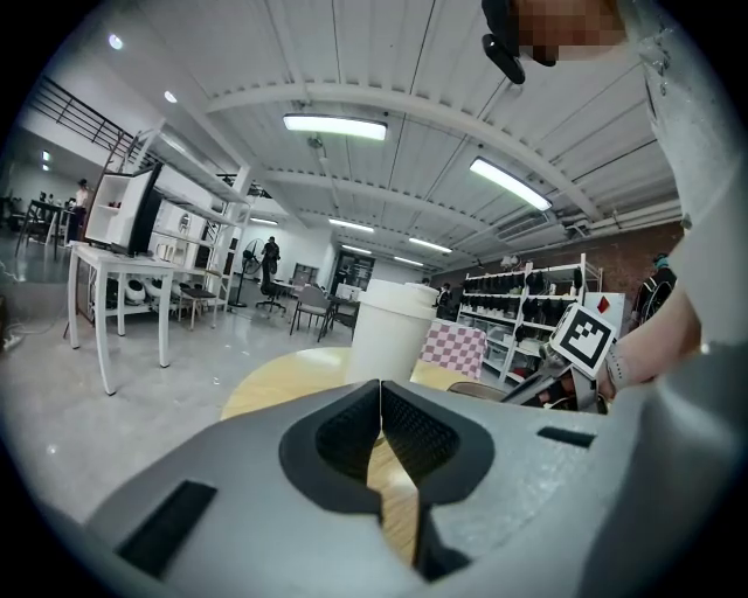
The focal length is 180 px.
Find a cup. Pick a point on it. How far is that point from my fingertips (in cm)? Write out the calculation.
Where the fingertips would meet: at (389, 376), depth ~ 11.0 cm
Cup: at (392, 332), depth ~ 16.3 cm
Ahead = object depth - fingertip depth = 16.3 - 11.0 = 5.3 cm
Right of the fingertips ~ 0.6 cm
Down from the fingertips ~ -1.9 cm
Distance = sqrt(ahead**2 + right**2 + down**2) = sqrt(5.3**2 + 0.6**2 + (-1.9)**2) = 5.7 cm
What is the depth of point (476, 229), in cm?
325.1
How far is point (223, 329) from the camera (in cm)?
177.1
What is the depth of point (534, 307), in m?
2.146
